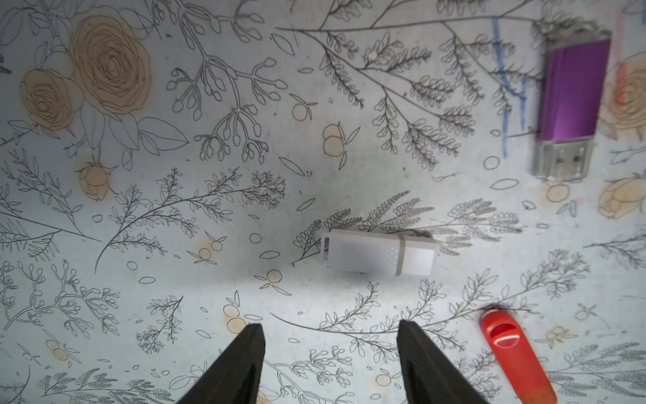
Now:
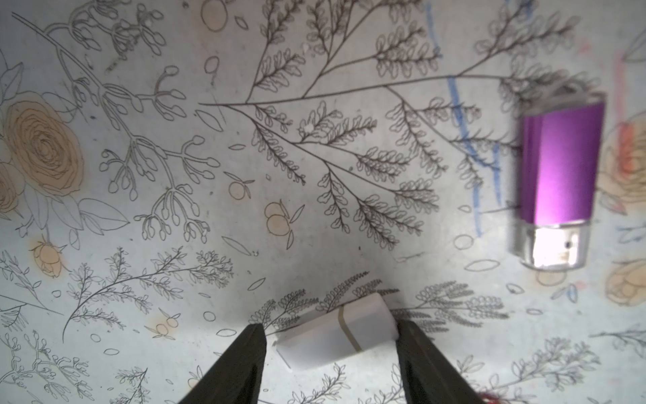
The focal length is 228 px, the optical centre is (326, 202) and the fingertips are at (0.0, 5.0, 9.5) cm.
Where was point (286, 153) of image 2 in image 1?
[349, 78]
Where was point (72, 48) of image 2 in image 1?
out of view
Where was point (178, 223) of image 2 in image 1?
[238, 143]
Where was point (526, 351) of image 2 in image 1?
[533, 262]
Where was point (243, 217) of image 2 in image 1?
[301, 138]
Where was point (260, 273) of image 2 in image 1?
[311, 193]
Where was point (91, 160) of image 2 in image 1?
[159, 78]
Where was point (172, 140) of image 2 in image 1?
[244, 62]
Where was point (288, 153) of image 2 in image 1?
[352, 77]
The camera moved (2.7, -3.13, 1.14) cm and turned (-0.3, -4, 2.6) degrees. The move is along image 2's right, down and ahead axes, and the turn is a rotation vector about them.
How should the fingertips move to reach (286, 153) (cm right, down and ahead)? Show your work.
Match in image 1: (349, 78)
Lens distortion: small
Corrected for the turn = (349, 78) rotated by (0.3, 4, -2.6) degrees = (360, 74)
Shift in y = 74 - 153 = -79 px
Pixels from centre = 74 - 202 = -128 px
Depth = (focal length · move down - pixels from centre · move ahead) / shift = (228 · (-3.13) - (-128) · 1.14) / (-79) = (-713.64 - (-145.92)) / (-79) = -567.72 / (-79) = 7.2 cm
Right of the camera = (x - centre x) · depth / focal length = (286 - 326) · 7.2 / 228 = -1.3 cm
Down from the camera = (y - centre y) · depth / focal length = (153 - 202) · 7.2 / 228 = -1.5 cm
Offset = (right, down, depth) - fingertips = (-1.3, -1.5, 7.2) - (0.0, 5.0, 9.5) = (-1.3, -6.5, -2.3) cm
Between the fingers? no
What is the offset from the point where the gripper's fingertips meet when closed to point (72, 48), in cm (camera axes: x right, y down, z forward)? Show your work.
Match in image 1: out of view, so can't triangulate
Estimated depth ≈ 7.8 cm
Right of the camera ≈ -8.7 cm
Down from the camera ≈ -5.0 cm
Offset = (right, down, depth) - fingertips = (-8.7, -5.0, 7.8) - (0.0, 5.0, 9.5) = (-8.7, -10.0, -1.7) cm
Between the fingers? no
